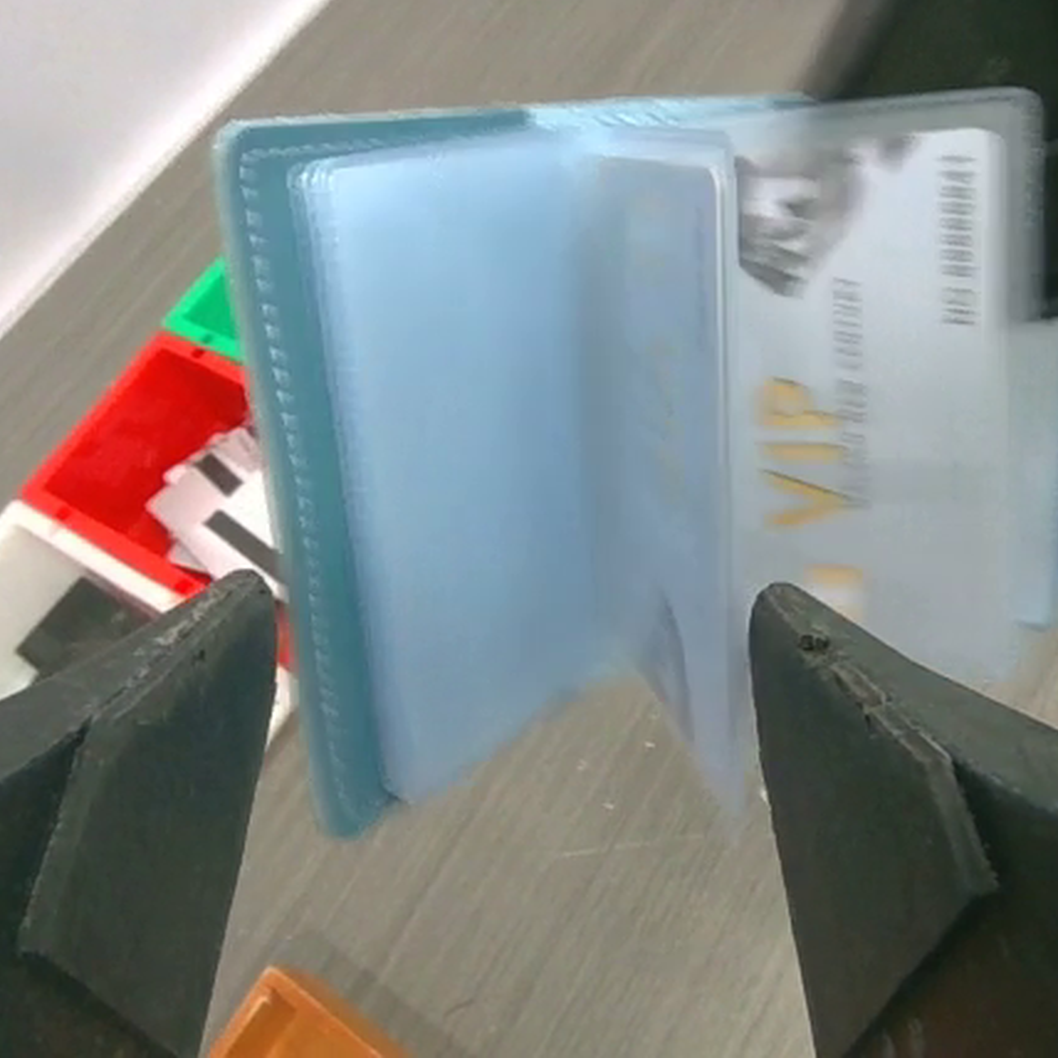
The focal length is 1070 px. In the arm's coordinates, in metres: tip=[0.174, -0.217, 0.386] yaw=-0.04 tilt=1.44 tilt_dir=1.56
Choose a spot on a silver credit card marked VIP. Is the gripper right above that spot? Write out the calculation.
Silver credit card marked VIP: at (863, 364)
Going straight down, the gripper lands at: (535, 656)
Error right in the picture ~ 0.054 m
Error up in the picture ~ 0.033 m
Picture right, in the arm's axes = (cos(yaw), sin(yaw)) = (cos(-0.04), sin(-0.04)) = (0.999, -0.040)
Picture up, in the arm's axes = (-sin(yaw), cos(yaw)) = (0.040, 0.999)
Move = error right * picture right + error up * picture up = 0.054 * (0.999, -0.040) + 0.033 * (0.040, 0.999) = (0.055, 0.031) m
New position = tip + move = (0.174, -0.217) + (0.055, 0.031) = (0.229, -0.186) m
Distance to move = sqrt(0.055**2 + 0.031**2) = 0.063 m
Lined up (within 0.02 m)? 0.063 >= 0.02, so no
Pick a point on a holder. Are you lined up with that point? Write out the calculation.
Holder: at (468, 414)
Going straight down, the gripper lands at: (535, 656)
Error right in the picture ~ -0.003 m
Error up in the picture ~ 0.024 m
Picture right, in the arm's axes = (cos(yaw), sin(yaw)) = (cos(-0.04), sin(-0.04)) = (0.999, -0.040)
Picture up, in the arm's axes = (-sin(yaw), cos(yaw)) = (0.040, 0.999)
Move = error right * picture right + error up * picture up = -0.003 * (0.999, -0.040) + 0.024 * (0.040, 0.999) = (-0.002, 0.024) m
New position = tip + move = (0.174, -0.217) + (-0.002, 0.024) = (0.172, -0.193) m
Distance to move = sqrt((-0.002)**2 + 0.024**2) = 0.024 m
Lined up (within 0.02 m)? 0.024 >= 0.02, so no
